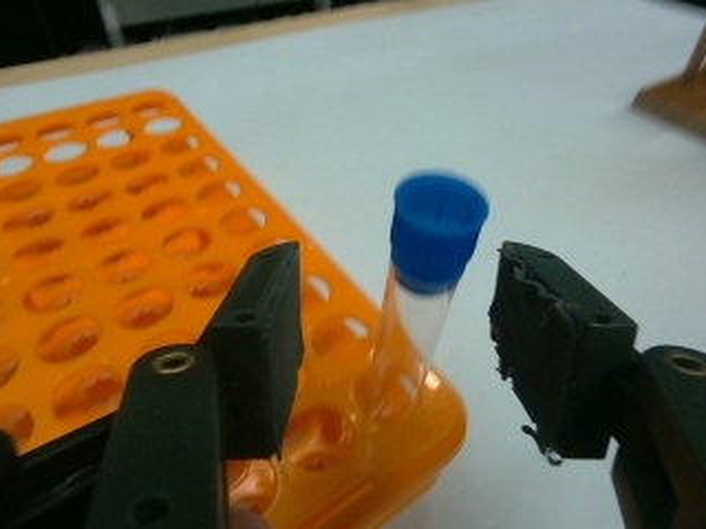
* **pixel of the blue cap:** column 429, row 274
* **camera range to the surface at column 576, row 294:** 8 centimeters
* **the surface at column 437, row 382 z-depth:** 14 centimeters
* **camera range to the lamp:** No lamp in this image
